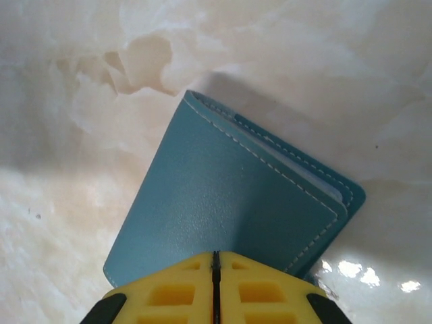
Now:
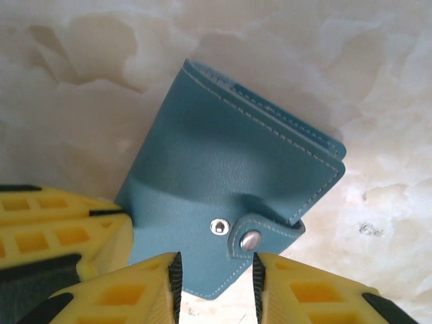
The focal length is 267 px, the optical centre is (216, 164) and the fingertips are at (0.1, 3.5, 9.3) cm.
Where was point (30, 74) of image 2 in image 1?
[101, 90]
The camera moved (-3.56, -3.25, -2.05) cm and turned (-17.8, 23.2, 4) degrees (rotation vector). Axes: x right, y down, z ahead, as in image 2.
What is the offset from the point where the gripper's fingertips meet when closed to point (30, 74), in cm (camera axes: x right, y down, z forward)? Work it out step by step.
Same point in image 1: (101, 90)
Lens distortion: small
Corrected for the turn = (101, 90) rotated by (17.8, -23.2, -4) degrees = (-124, -46)
Disparity in x = -124 - 30 = -154 px
Pixels from centre = -124 - 216 = -340 px
Depth = (focal length · move right - pixels from centre · move ahead) / disparity = (267 · (-3.56) - (-340) · (-2.05)) / (-154) = (-950.52 - 697) / (-154) = -1647.52 / (-154) = 10.7 cm
Right of the camera ≈ -7.6 cm
Down from the camera ≈ -3.7 cm
Offset = (right, down, depth) - fingertips = (-7.6, -3.7, 10.7) - (0.1, 3.5, 9.3) = (-7.7, -7.2, 1.4) cm
Would closing now pinch that exact spot? no
